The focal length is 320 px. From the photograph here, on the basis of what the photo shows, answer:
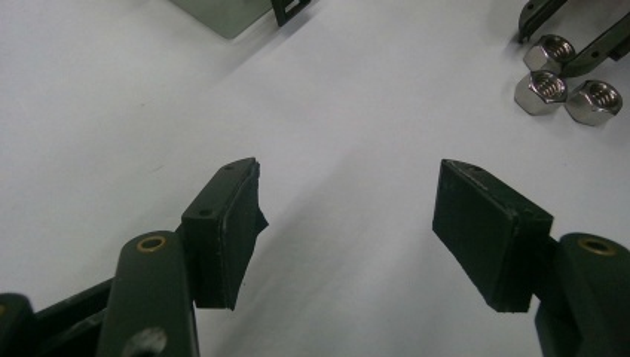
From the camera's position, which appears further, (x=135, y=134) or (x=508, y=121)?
(x=508, y=121)

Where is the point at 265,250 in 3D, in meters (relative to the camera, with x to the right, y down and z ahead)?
(-0.020, 0.029, 0.131)

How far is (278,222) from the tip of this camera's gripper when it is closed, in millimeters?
39

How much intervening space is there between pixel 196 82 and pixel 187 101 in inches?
0.47

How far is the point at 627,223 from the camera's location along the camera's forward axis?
15.4 cm

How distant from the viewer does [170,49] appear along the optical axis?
0.539 ft

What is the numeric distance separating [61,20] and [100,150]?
8.2 cm

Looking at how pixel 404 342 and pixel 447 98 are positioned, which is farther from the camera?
pixel 447 98

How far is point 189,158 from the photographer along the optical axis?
5.62 inches

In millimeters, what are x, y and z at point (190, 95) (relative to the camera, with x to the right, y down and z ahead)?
(-60, -40, 155)

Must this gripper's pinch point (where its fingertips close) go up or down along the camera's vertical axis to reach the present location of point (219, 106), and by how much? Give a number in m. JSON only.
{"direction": "up", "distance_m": 0.037}

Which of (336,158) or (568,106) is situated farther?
(568,106)

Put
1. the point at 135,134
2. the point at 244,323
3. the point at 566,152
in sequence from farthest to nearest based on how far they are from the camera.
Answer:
the point at 566,152 → the point at 135,134 → the point at 244,323

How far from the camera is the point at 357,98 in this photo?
16.5 centimetres

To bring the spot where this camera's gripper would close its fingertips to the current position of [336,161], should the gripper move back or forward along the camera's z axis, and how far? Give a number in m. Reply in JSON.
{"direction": "forward", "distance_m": 0.038}

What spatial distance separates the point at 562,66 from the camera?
17.3cm

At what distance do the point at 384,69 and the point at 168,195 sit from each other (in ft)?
0.41

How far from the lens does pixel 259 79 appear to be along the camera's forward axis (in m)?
0.16

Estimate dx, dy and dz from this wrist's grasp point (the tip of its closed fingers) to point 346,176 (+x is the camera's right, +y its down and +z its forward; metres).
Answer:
(0.005, -0.003, 0.036)

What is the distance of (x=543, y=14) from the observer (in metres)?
0.18

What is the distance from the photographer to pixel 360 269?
132 mm

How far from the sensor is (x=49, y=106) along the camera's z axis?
0.477 feet

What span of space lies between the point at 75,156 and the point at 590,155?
249mm

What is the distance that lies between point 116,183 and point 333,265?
0.318ft

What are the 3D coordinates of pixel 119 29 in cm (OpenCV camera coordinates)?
(-10.1, -7.8, 16.6)

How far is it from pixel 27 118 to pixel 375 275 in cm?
16.6

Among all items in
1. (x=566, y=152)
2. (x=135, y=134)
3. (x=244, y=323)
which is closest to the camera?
(x=244, y=323)
